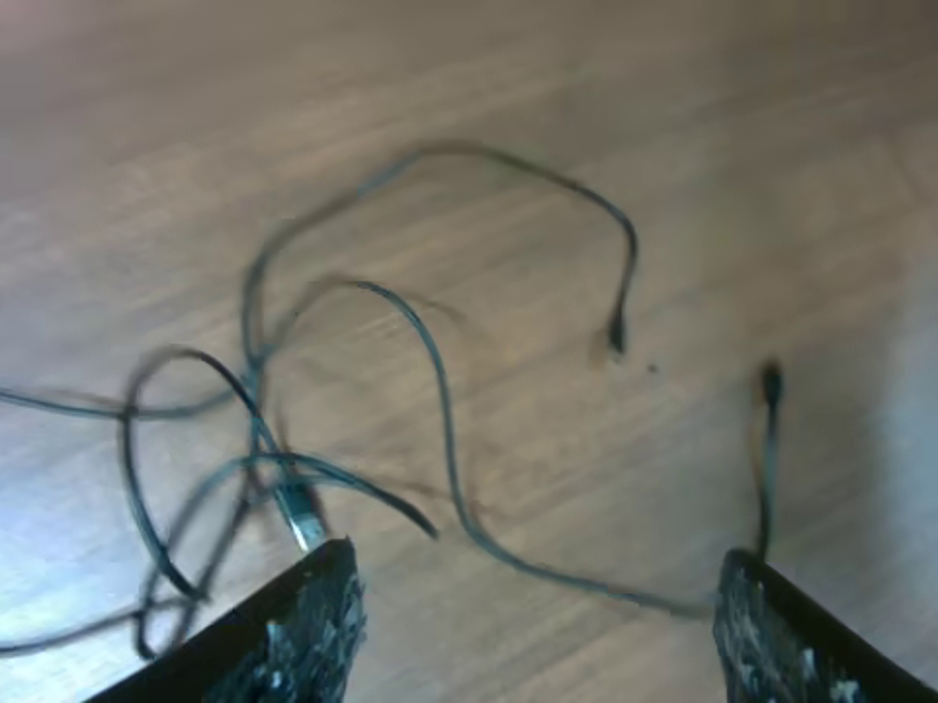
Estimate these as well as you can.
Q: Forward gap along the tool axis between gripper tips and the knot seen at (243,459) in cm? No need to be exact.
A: 17
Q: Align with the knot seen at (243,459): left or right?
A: left
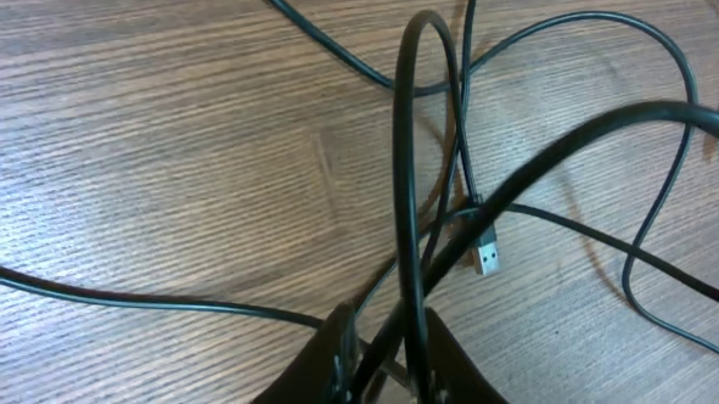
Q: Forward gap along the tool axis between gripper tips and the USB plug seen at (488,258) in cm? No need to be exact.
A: 7
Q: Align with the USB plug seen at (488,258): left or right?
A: right
